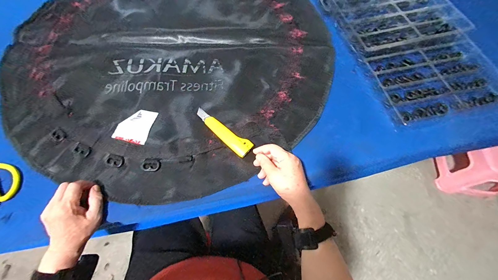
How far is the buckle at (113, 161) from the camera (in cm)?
48.9
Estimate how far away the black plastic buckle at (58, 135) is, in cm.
50.5
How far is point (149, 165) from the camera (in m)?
0.479
